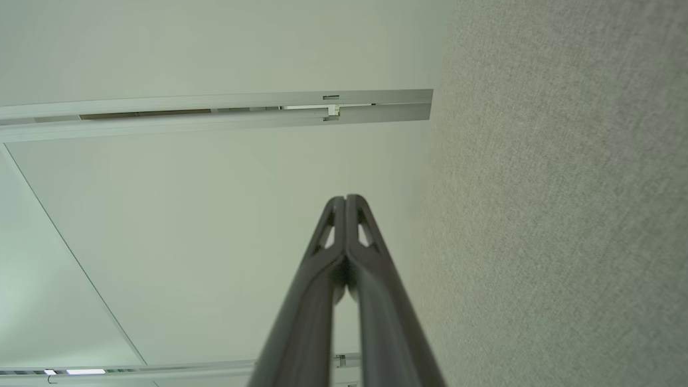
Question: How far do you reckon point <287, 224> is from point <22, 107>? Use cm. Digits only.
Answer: 66.8

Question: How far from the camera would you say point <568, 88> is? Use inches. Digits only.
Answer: 6.8

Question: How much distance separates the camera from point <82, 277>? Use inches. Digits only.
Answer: 38.4

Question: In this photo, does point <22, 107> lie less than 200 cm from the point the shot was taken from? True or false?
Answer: true

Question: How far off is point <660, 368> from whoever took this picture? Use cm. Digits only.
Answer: 13.5

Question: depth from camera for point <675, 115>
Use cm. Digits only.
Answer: 12.1

